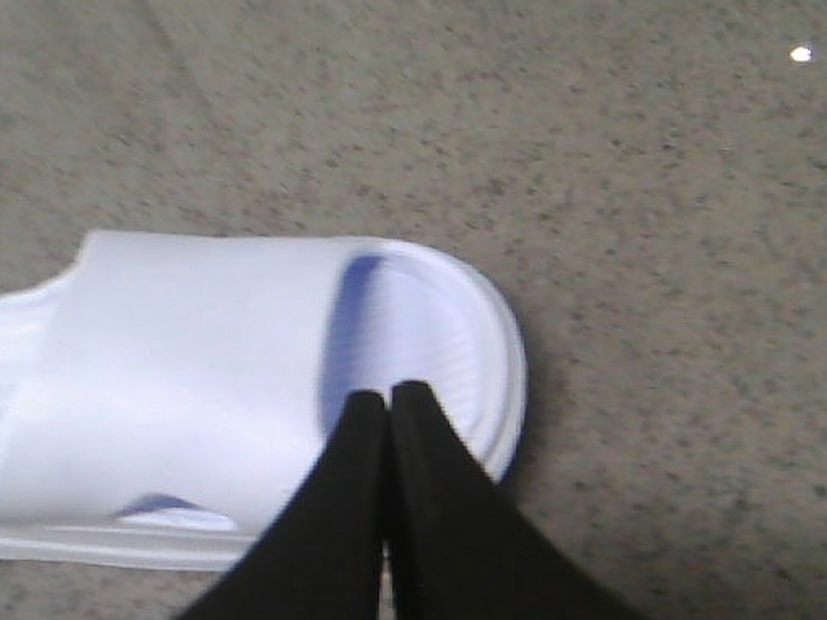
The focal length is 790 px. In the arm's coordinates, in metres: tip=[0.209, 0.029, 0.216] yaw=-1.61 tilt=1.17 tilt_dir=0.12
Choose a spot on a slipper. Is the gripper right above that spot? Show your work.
Slipper: pixel (129, 412)
Spot straight below the gripper: below the picture
Gap right in the picture ~ -0.083 m
Gap up in the picture ~ 0.048 m
Picture right, in the arm's axes = (cos(yaw), sin(yaw)) = (cos(-1.61), sin(-1.61)) = (-0.039, -0.999)
Picture up, in the arm's axes = (-sin(yaw), cos(yaw)) = (0.999, -0.039)
Move = gap right * picture right + gap up * picture up = -0.083 * (-0.039, -0.999) + 0.048 * (0.999, -0.039) = (0.051, 0.081) m
Goal = tip + move = (0.209, 0.029) + (0.051, 0.081) = (0.260, 0.110) m
Distance to move = sqrt(0.051**2 + 0.081**2) = 0.096 m
Lined up (within 0.02 m)? 0.096 >= 0.02, so no
